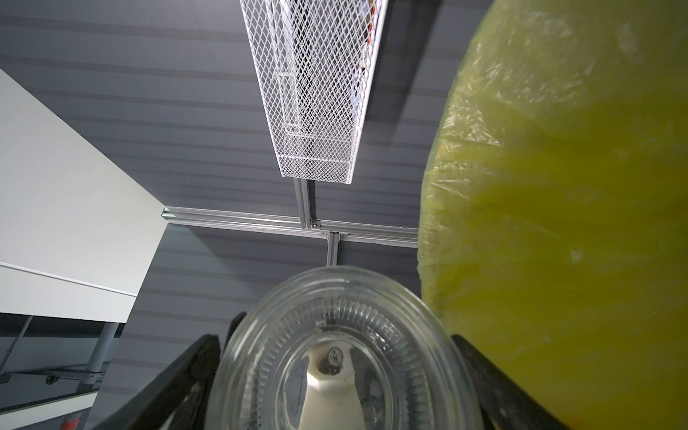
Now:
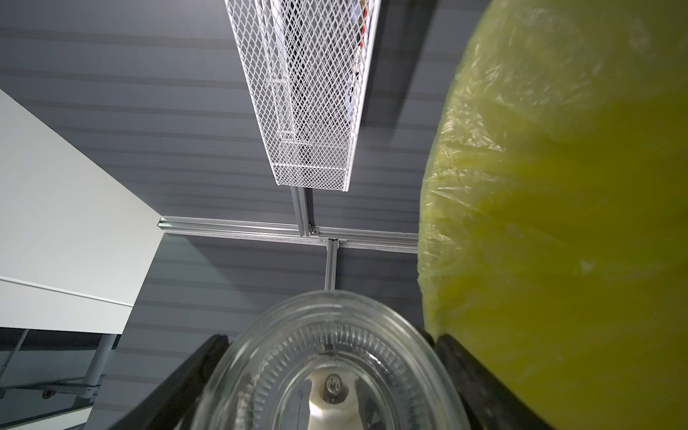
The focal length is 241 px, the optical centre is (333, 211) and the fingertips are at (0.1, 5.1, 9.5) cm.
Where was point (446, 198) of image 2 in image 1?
[446, 190]
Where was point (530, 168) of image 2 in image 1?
[527, 163]
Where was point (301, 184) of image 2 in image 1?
[305, 175]
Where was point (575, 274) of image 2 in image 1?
[566, 264]
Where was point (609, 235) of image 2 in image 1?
[599, 227]
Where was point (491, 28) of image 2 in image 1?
[492, 29]
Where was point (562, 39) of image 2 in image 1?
[557, 41]
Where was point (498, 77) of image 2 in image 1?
[498, 75]
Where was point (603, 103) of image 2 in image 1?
[595, 101]
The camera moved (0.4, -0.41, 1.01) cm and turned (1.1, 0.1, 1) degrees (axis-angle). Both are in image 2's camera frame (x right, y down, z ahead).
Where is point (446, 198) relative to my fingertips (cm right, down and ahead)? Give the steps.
Match in image 1: (446, 190)
Lens distortion: small
With the camera's turn undone = (446, 190) rotated by (-1.1, -0.1, -1) degrees = (445, 193)
Shift in y = 193 - 198 = -5 px, too small to triangulate
Depth by eye ~ 19.0 cm
Right of the camera = (x - centre x) * depth / focal length = (446 - 333) * 19.0 / 241 = 8.9 cm
Down from the camera = (y - centre y) * depth / focal length = (198 - 211) * 19.0 / 241 = -1.0 cm
From the fingertips = (right, down, depth) - fingertips = (8.9, -1.0, 19.0) - (0.1, 5.1, 9.5) = (8.8, -6.1, 9.5) cm
Is that point where the fingertips would close? no
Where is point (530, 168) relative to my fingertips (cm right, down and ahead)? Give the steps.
Match in image 1: (527, 163)
Lens distortion: small
With the camera's turn undone = (527, 163) rotated by (-1.1, -0.1, -1) degrees = (525, 165)
Shift in x = 525 - 530 = -5 px, too small to triangulate
Depth by eye ~ 16.3 cm
Right of the camera ~ 13.4 cm
Down from the camera ~ -2.7 cm
From the fingertips = (right, down, depth) - fingertips = (13.4, -2.7, 16.3) - (0.1, 5.1, 9.5) = (13.3, -7.8, 6.8) cm
Is that point where the fingertips would close? no
